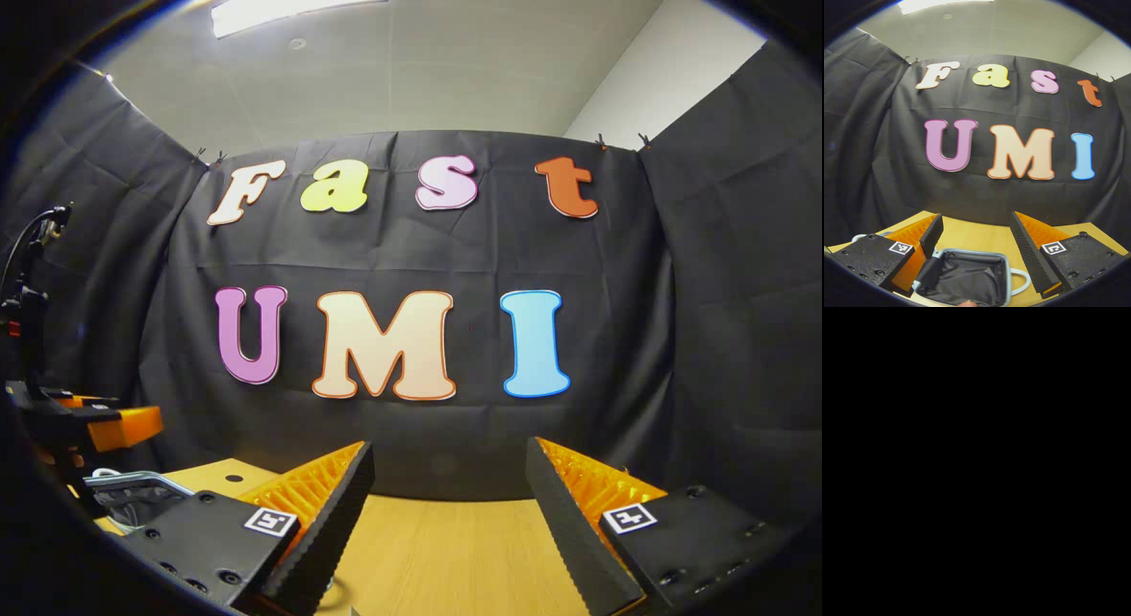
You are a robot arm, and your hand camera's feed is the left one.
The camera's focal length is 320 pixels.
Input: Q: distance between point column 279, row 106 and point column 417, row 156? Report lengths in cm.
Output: 194.7 cm.
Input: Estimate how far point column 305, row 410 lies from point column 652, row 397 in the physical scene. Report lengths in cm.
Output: 102.5 cm.
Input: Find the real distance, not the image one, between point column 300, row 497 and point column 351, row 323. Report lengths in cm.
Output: 71.2 cm.
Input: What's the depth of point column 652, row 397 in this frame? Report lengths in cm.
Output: 68.7 cm.
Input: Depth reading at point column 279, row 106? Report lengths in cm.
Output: 185.1 cm.
